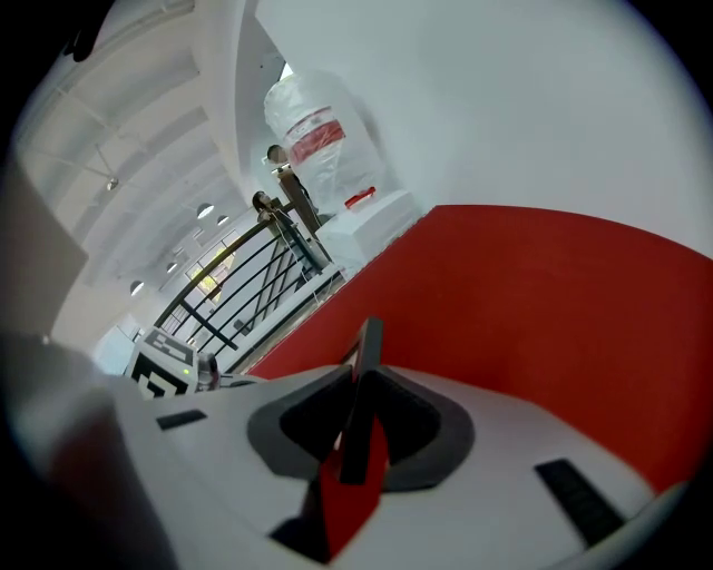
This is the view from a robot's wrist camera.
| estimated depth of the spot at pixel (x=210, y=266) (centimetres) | 140 |
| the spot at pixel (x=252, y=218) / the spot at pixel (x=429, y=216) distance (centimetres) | 601 |
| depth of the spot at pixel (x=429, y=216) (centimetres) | 48 |
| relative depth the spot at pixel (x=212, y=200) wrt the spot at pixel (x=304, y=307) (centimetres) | 161 |
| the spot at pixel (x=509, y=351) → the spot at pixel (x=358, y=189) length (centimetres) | 51 |
